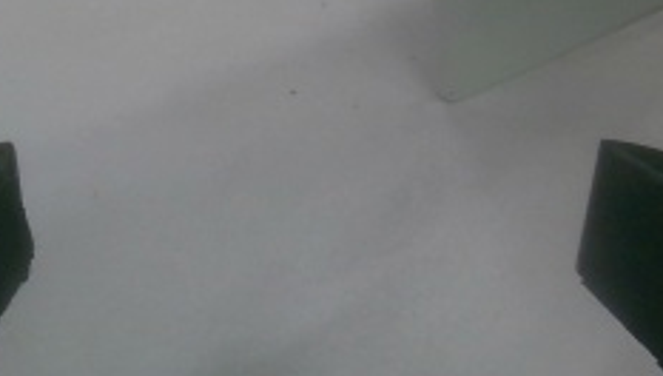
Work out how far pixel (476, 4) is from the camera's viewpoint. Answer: approx. 7.8 inches
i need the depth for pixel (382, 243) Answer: approx. 6.9 inches
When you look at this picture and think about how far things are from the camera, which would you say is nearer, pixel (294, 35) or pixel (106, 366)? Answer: pixel (106, 366)
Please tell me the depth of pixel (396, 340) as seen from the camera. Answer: approx. 6.2 inches
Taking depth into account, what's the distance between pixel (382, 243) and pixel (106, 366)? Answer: approx. 3.1 inches
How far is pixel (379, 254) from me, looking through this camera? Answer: approx. 6.8 inches
